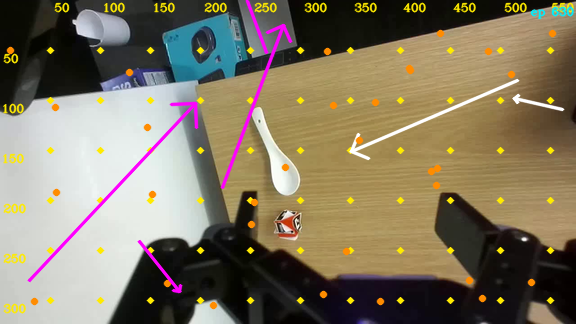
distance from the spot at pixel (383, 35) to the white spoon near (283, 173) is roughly 33.7 inches
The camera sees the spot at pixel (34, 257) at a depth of 13.9 inches.
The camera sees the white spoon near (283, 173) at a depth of 20.3 inches.
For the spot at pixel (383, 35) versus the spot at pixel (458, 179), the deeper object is the spot at pixel (383, 35).
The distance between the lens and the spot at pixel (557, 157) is 16.4 inches.
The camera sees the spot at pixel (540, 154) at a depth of 16.5 inches.
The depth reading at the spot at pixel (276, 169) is 20.4 inches.
